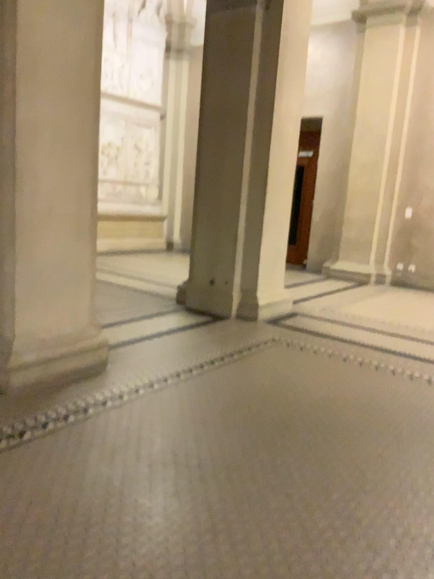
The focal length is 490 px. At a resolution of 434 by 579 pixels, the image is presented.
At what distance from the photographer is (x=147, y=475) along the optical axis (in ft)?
6.57

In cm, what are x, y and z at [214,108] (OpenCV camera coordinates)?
(-1, -173, 481)

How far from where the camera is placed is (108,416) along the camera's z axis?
98.7 inches

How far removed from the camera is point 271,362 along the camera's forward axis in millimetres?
3486

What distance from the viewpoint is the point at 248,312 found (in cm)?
482

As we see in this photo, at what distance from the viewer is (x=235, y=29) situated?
4582mm

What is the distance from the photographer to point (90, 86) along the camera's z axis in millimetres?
2936

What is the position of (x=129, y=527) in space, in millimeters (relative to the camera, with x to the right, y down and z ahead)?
(-303, 846, 1687)

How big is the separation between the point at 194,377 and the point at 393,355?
1687 millimetres

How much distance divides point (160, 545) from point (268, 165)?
3812mm

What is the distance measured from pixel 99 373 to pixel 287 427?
1248mm

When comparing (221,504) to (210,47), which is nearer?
(221,504)

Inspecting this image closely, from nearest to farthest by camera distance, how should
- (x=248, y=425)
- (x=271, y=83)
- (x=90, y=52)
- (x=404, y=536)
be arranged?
(x=404, y=536) < (x=248, y=425) < (x=90, y=52) < (x=271, y=83)

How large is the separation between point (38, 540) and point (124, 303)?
333 cm

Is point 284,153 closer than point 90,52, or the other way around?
point 90,52

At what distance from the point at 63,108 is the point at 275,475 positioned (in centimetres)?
229

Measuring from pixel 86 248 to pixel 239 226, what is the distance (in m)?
2.08

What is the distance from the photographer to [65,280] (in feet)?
10.1

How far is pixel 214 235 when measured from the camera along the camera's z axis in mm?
4957

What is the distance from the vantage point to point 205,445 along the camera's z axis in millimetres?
2270

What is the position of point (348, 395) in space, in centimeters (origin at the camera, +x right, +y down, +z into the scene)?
(81, 69, 299)

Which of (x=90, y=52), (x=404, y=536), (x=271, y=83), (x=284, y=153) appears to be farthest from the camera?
(x=284, y=153)

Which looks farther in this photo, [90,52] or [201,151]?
[201,151]
